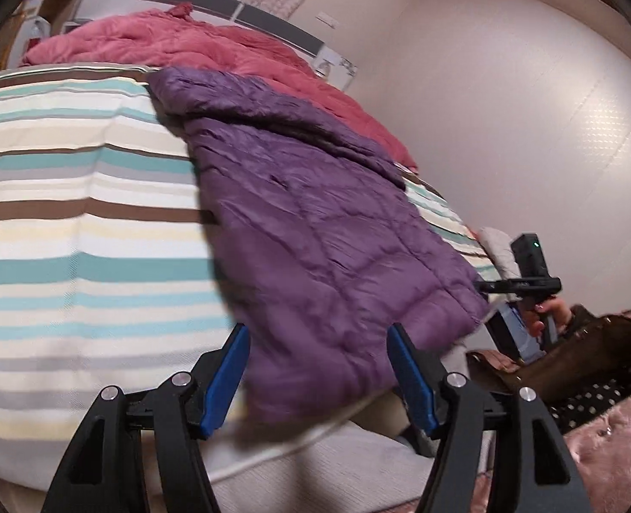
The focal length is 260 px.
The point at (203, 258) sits 16.1 cm from the camera.
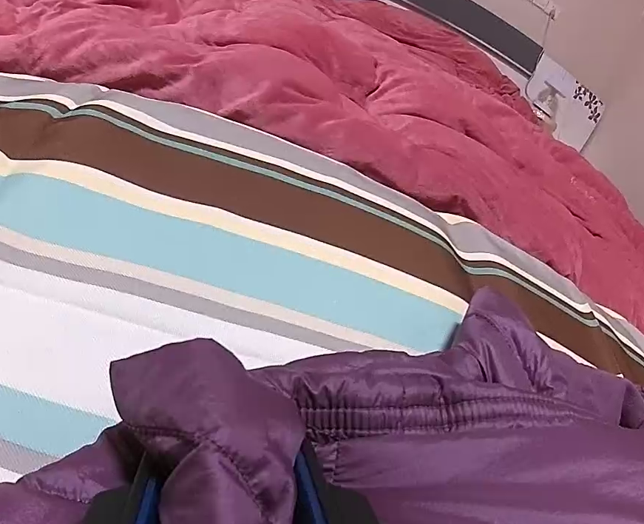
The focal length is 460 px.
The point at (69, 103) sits 24.2 cm from the camera.
